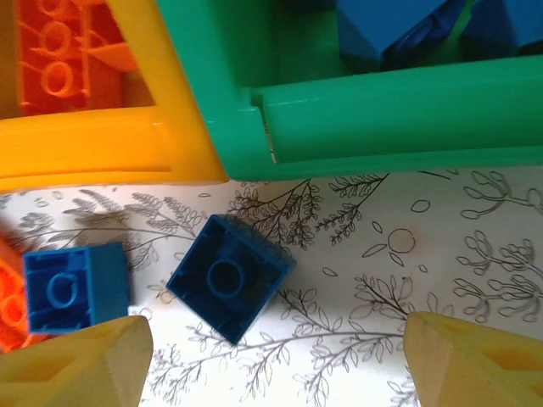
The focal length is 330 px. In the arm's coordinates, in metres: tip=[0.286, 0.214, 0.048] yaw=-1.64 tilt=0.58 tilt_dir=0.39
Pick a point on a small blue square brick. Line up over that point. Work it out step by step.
Small blue square brick: at (232, 270)
Where the gripper would land: (301, 303)
Offset right in the picture ≈ -0.022 m
Offset up in the picture ≈ 0.014 m
Picture right, in the arm's axes = (cos(yaw), sin(yaw)) = (cos(-1.64), sin(-1.64)) = (-0.069, -0.998)
Picture up, in the arm's axes = (-sin(yaw), cos(yaw)) = (0.998, -0.069)
Move = offset right × picture right + offset up × picture up = -0.022 × (-0.069, -0.998) + 0.014 × (0.998, -0.069) = (0.015, 0.021) m
New position = tip + move = (0.286, 0.214) + (0.015, 0.021) = (0.301, 0.235) m
Distance to move = √(0.015² + 0.021²) = 0.026 m
Lined up already (within 0.02 m)? 0.026 ≥ 0.02, so no
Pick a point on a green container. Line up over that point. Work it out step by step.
Green container: at (265, 68)
Where the gripper would land: (301, 303)
Offset right in the picture ≈ -0.003 m
Offset up in the picture ≈ 0.077 m
Picture right, in the arm's axes = (cos(yaw), sin(yaw)) = (cos(-1.64), sin(-1.64)) = (-0.069, -0.998)
Picture up, in the arm's axes = (-sin(yaw), cos(yaw)) = (0.998, -0.069)
Move = offset right × picture right + offset up × picture up = -0.003 × (-0.069, -0.998) + 0.077 × (0.998, -0.069) = (0.077, -0.002) m
New position = tip + move = (0.286, 0.214) + (0.077, -0.002) = (0.363, 0.212) m
Distance to move = √(0.077² + (-0.002)²) = 0.077 m
Lined up already (within 0.02 m)? 0.077 ≥ 0.02, so no
